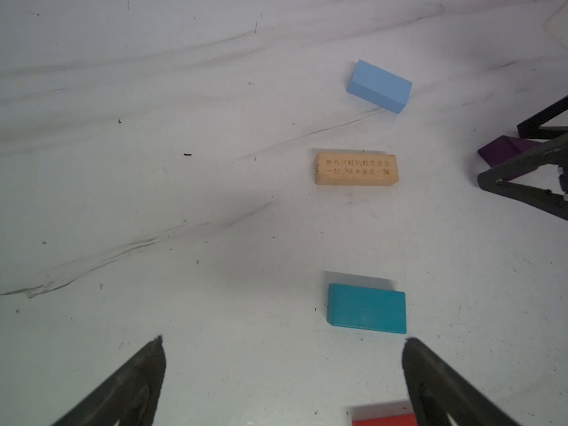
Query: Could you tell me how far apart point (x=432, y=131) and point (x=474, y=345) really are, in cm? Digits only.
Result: 18.9
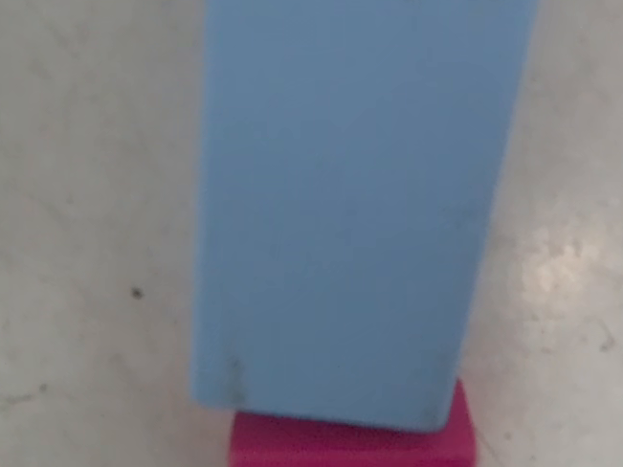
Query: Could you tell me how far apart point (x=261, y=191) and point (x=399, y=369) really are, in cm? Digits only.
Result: 2.3
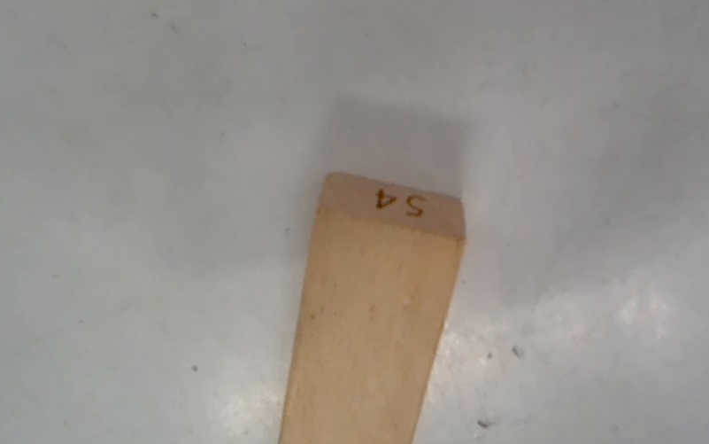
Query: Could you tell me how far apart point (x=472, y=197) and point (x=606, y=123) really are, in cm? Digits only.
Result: 2.6
